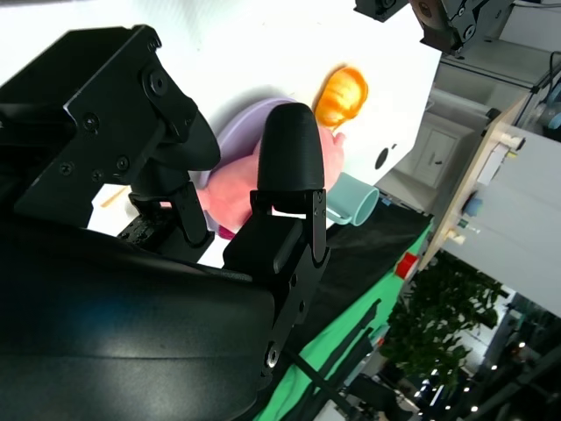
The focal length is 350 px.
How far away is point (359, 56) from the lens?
1.756 feet

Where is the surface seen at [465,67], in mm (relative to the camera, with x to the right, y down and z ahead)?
(1136, -902, 2125)

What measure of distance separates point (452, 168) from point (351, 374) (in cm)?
141.9

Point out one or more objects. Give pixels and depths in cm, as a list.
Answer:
- green cloth (345, 330): 105.6 cm

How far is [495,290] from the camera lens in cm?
390.2

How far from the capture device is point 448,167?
7.112 feet

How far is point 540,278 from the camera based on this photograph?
2.191 metres

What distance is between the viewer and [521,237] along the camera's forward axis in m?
2.144

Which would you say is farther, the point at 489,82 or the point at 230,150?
the point at 489,82

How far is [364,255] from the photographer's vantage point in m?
1.088

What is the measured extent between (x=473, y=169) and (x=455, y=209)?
328 mm

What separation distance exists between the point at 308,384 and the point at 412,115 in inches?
30.37

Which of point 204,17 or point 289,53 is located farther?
point 289,53

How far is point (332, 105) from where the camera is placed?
502mm

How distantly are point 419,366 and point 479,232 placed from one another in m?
2.230

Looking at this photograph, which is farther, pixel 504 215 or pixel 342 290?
pixel 504 215

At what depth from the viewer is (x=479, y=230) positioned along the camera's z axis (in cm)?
231.7

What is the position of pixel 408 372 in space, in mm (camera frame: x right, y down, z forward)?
(1412, 1797, 3872)
